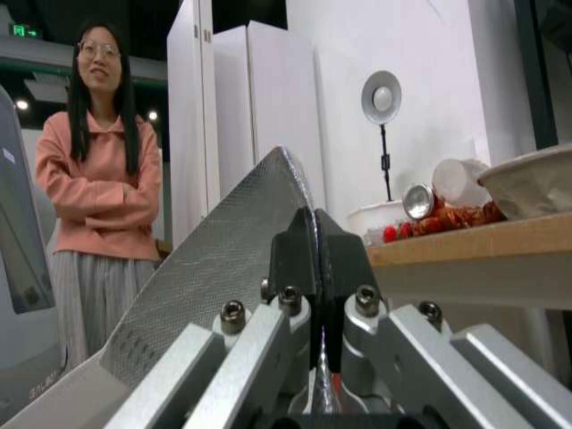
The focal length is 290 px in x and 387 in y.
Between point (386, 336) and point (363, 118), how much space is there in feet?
4.707

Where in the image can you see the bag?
[238,238]

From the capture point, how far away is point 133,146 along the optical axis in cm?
107.6

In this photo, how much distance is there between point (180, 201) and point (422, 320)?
1.503 m

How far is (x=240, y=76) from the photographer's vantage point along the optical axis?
5.155ft

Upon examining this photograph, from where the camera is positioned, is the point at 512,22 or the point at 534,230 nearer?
the point at 534,230

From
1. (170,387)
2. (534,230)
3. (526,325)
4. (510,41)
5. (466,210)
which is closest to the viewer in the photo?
(170,387)

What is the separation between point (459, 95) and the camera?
98.3cm

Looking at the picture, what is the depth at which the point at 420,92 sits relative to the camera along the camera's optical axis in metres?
1.124

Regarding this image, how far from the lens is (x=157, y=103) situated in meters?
5.014

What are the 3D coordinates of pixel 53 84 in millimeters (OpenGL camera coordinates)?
(-3541, 1514, -4372)

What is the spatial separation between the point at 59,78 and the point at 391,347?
5562mm

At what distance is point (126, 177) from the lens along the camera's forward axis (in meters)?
1.071

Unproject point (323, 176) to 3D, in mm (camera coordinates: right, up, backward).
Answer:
(216, 184, -1737)

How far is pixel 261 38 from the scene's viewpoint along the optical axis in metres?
1.597

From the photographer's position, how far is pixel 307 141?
1.686 meters

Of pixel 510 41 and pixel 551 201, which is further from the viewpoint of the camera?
pixel 510 41

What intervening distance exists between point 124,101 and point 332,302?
1.237 meters
